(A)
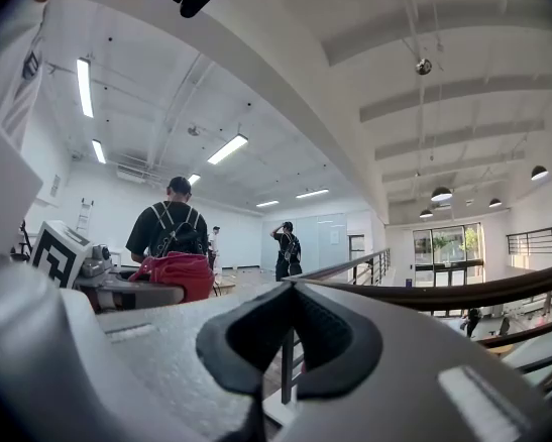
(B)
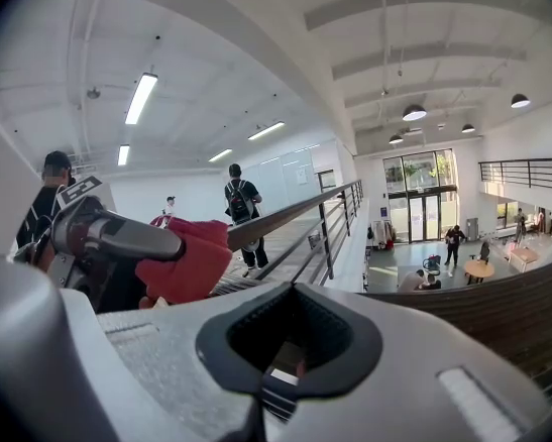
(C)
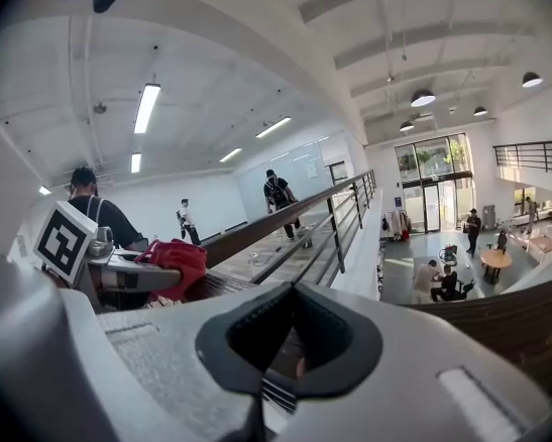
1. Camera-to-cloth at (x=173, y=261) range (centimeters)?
19
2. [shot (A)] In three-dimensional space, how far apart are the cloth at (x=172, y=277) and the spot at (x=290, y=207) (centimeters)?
642
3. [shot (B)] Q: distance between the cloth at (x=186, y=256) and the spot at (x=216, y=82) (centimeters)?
382
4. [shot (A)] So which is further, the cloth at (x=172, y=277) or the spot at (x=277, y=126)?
spot at (x=277, y=126)
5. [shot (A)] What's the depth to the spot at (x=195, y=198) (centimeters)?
564
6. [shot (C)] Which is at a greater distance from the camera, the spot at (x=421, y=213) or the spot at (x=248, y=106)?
spot at (x=421, y=213)
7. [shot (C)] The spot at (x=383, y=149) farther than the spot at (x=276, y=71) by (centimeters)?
424
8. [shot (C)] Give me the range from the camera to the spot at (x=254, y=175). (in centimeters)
578
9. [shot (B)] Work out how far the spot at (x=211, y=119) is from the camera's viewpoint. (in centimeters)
375
